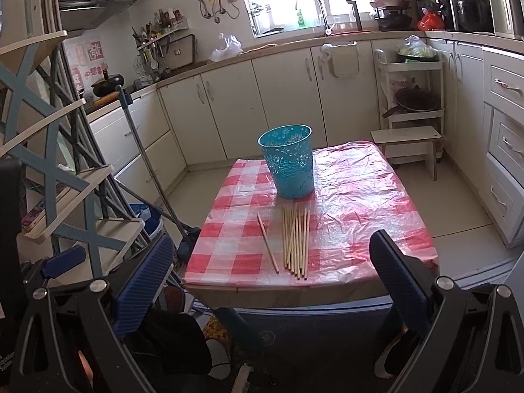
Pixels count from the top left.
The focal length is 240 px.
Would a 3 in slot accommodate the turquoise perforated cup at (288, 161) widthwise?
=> No.
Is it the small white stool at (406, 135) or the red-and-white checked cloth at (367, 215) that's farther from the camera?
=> The small white stool sits farther back.
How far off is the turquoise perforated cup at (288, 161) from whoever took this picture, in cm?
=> Around 55.4 cm.
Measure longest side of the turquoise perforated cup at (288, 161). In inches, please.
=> My estimate is 7.7 in.
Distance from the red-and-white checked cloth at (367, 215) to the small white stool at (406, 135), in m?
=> It comes to 0.845 m.
